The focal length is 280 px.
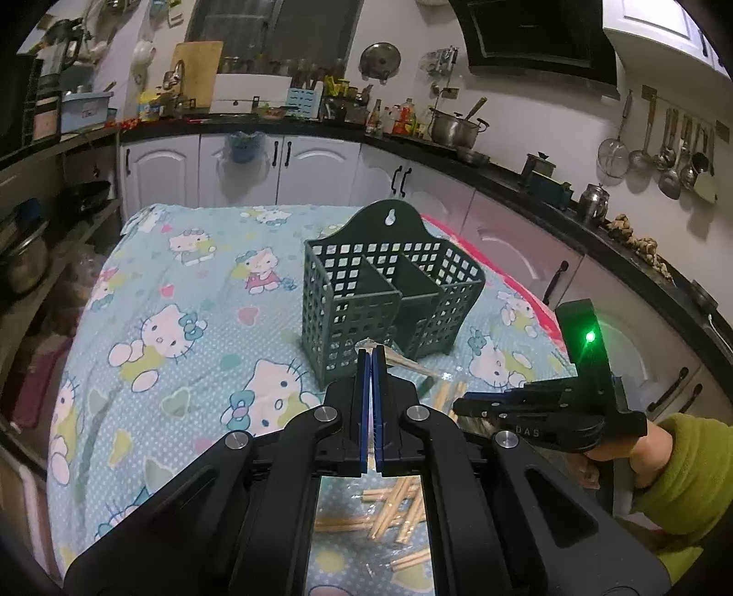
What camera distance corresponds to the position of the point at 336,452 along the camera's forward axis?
0.07 meters

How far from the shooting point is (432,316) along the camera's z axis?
0.909 feet

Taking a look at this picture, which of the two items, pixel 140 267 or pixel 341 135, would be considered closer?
pixel 140 267

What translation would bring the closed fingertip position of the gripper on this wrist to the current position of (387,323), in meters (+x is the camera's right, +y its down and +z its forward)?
(0.020, -0.006, 0.122)

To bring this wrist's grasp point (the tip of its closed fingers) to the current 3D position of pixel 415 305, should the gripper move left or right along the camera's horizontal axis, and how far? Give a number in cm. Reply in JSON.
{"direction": "right", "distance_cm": 4.7}

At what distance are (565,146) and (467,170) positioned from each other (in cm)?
62.7

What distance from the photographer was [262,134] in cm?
110.5

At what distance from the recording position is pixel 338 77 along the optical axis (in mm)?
1507

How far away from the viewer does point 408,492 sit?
0.18m

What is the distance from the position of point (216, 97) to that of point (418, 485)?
2000mm

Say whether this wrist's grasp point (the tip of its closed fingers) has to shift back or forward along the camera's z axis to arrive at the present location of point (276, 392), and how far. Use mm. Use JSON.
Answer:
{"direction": "forward", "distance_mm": 114}

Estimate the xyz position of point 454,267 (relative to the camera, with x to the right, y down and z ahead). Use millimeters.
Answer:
(106, -29, 328)

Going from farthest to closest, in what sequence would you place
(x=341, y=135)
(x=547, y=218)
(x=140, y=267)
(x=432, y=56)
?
(x=432, y=56), (x=341, y=135), (x=547, y=218), (x=140, y=267)

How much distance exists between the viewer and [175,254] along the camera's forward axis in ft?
1.27

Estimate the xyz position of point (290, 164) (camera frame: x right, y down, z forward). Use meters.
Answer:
(-0.374, -0.631, 1.264)

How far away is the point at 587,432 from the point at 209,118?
75.20 inches

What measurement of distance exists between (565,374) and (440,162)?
2.597 ft

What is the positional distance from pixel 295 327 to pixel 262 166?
1.18 m

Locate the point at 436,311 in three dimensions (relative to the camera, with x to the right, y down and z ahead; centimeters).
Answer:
(7.1, 2.0, 28.0)

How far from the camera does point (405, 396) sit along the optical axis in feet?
0.30

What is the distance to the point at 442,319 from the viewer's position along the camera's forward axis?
0.29m

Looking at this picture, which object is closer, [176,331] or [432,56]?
[176,331]

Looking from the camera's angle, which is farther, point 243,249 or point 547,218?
point 547,218

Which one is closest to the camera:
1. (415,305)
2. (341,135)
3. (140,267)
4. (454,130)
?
(415,305)

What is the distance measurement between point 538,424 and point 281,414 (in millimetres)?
208

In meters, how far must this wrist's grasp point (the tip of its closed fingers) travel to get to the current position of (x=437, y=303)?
0.15

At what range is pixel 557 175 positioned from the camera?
3.122 ft
